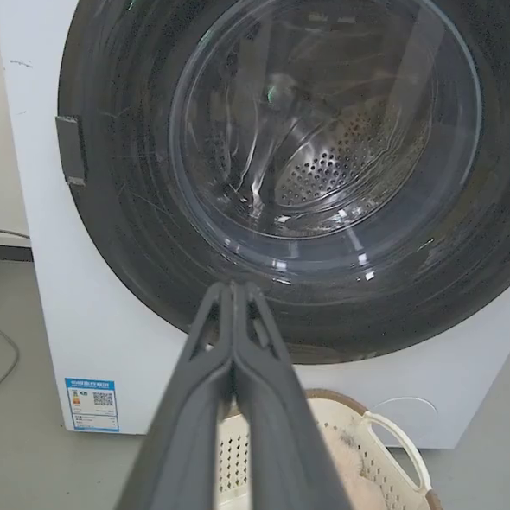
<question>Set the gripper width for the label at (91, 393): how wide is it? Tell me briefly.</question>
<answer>That'd be about 7.1 cm.</answer>
